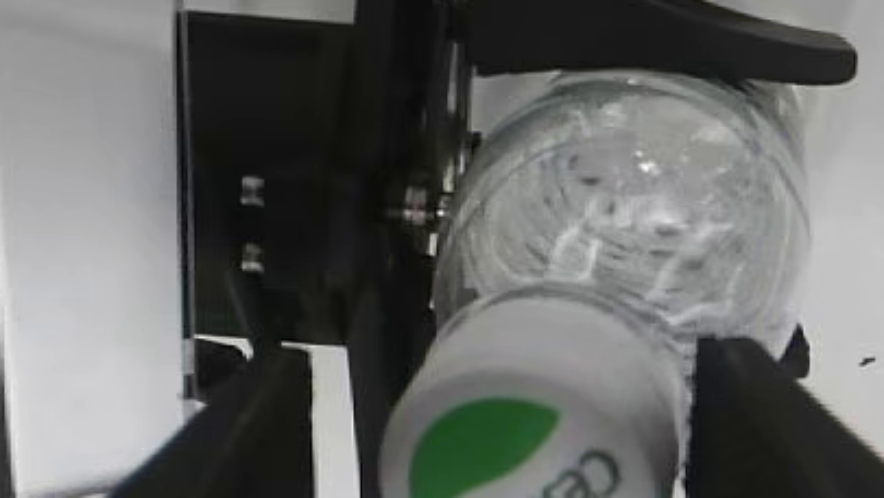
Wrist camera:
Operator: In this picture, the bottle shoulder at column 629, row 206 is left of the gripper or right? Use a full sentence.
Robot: The bottle shoulder at column 629, row 206 is positioned to the gripper's right.
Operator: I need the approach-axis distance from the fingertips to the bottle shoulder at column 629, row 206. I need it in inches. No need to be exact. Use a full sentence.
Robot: Looking down the gripper's axis, the fingertips are behind the bottle shoulder at column 629, row 206 by 2 inches.
